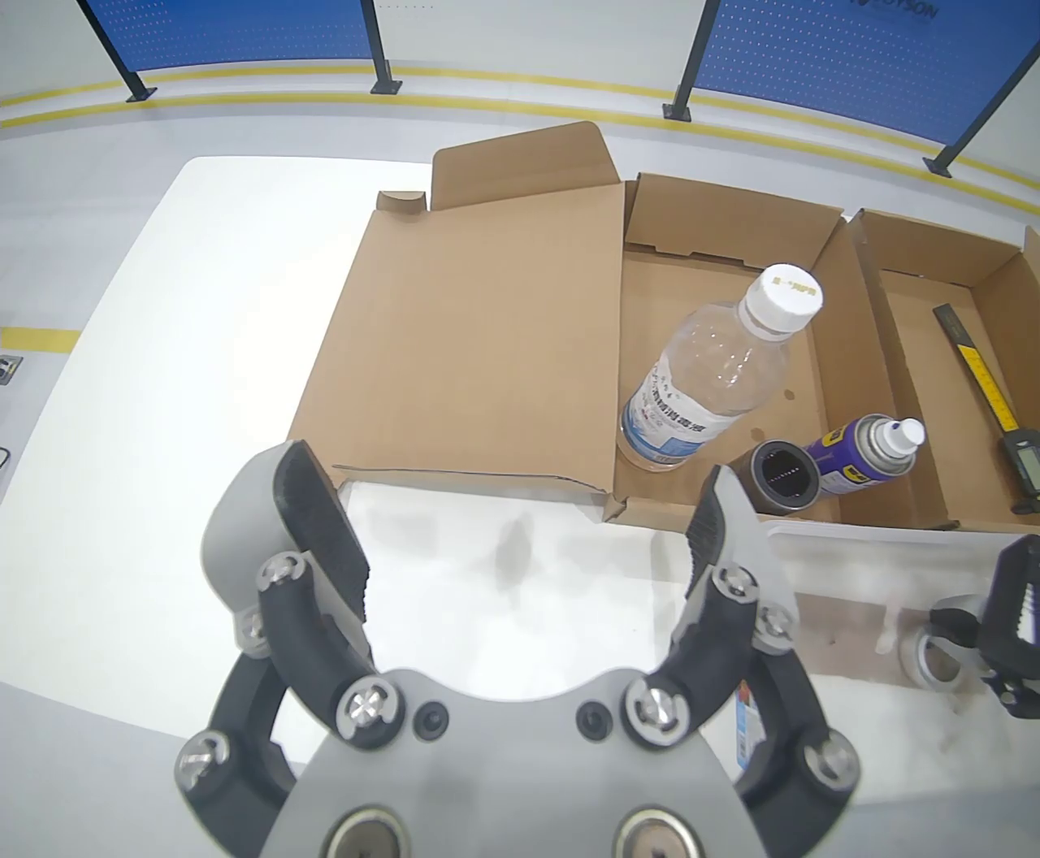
**Question:** Would the test x < width / 2 evaluate to true for the short black cylinder @ 782,474?
**Answer:** no

**Question:** Which way should I slide the picture under the crop box to centre the short black cylinder @ 782,474, right or left?
**Answer:** left

